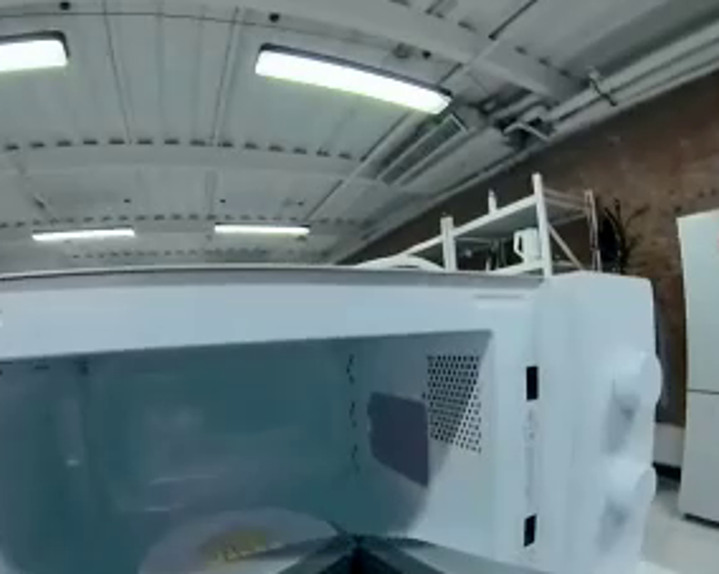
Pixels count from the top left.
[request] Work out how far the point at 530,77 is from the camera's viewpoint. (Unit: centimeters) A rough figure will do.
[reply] 243 centimeters.
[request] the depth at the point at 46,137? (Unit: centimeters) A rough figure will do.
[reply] 272 centimeters.
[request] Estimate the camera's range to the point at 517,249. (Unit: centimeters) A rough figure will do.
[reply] 269 centimeters.
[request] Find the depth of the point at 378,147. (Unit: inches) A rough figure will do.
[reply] 145 inches.
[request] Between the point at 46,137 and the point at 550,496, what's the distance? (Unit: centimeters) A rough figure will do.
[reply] 403 centimeters.
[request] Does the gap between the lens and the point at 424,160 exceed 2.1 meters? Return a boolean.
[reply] True
